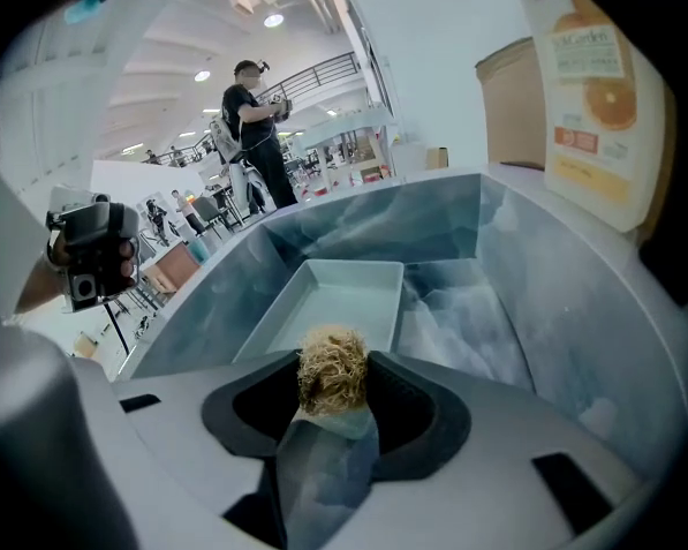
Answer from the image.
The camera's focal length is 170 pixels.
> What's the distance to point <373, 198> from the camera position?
About 21.5 cm.
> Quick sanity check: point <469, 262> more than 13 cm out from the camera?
Yes.
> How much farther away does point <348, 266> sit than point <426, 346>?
About 7.9 cm.
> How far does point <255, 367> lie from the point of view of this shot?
About 6.8 cm.
